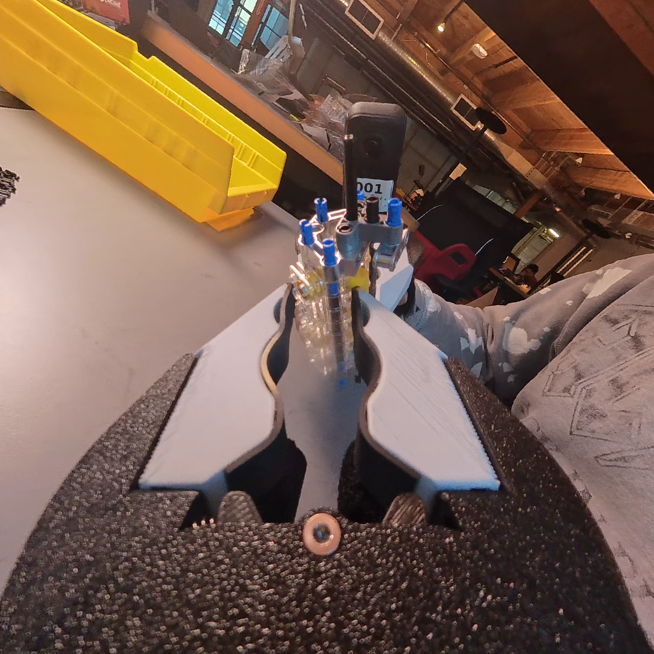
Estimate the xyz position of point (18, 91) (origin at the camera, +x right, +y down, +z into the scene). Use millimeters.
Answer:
(-343, -263, 367)

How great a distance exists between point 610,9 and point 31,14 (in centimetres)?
452.3

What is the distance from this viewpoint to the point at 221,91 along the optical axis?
0.590 meters

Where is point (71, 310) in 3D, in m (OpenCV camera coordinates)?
(-0.161, -0.011, 0.209)

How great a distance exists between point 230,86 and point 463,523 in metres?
0.723

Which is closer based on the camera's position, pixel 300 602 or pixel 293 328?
pixel 300 602

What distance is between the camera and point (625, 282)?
345mm

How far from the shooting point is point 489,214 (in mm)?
1382

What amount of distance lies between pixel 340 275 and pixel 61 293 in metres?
0.196

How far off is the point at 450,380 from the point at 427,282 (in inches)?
45.14

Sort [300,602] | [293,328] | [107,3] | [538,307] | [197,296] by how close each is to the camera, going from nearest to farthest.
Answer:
[300,602], [197,296], [293,328], [538,307], [107,3]

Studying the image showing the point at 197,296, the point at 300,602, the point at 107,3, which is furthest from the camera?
the point at 107,3

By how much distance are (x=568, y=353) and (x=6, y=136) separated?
582mm

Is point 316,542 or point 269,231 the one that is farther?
point 269,231

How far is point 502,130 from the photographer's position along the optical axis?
11.528ft

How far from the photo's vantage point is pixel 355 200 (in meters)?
0.138

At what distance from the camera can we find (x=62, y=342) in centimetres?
19.0

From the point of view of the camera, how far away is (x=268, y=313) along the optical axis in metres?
0.114

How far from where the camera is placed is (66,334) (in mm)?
195

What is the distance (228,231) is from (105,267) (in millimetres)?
208

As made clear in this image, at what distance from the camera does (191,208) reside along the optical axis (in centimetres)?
39.5

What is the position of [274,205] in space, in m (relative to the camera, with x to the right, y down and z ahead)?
(-0.104, -0.244, 0.661)

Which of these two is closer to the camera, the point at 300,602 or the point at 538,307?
the point at 300,602
